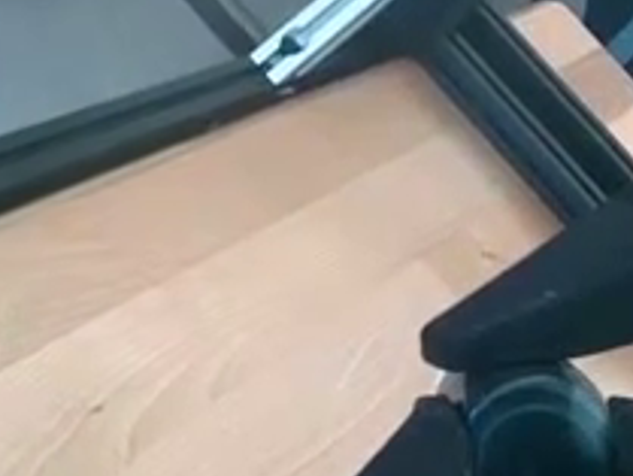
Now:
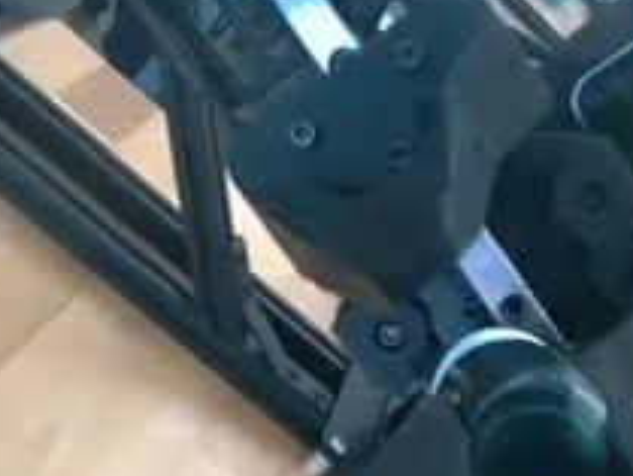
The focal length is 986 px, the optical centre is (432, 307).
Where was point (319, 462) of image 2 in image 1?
out of view
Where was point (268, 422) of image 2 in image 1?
out of view
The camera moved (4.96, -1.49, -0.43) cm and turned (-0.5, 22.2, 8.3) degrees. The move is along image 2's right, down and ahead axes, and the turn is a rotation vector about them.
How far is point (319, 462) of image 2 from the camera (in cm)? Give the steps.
Match in image 1: out of view, so can't triangulate
Depth by eye ≈ 55.1 cm
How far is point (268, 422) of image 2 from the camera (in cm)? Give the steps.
Match in image 1: out of view, so can't triangulate
Depth by eye ≈ 54.9 cm
